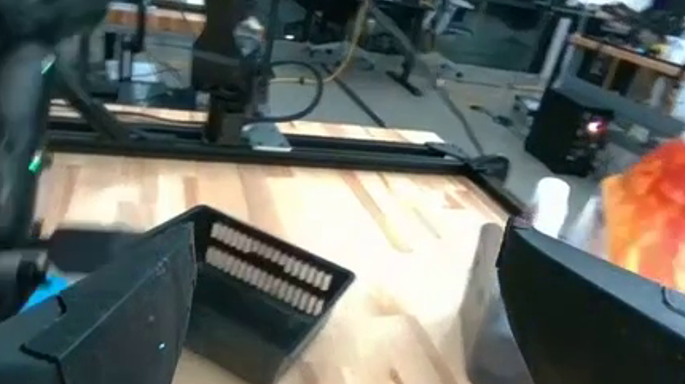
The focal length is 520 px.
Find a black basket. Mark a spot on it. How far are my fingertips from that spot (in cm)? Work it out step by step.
Where the fingertips would meet: pixel (356, 254), depth ~ 10.9 cm
Black basket: pixel (271, 289), depth ~ 43.3 cm
Forward = object depth - fingertip depth = 43.3 - 10.9 = 32.4 cm
Right of the fingertips ~ -3.9 cm
Down from the fingertips ~ 8.5 cm
Straight-line distance = sqrt(forward**2 + right**2 + down**2) = sqrt(32.4**2 + (-3.9)**2 + 8.5**2) = 33.7 cm
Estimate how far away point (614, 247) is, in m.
0.33
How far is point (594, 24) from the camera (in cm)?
360.9
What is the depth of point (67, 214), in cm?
50.3
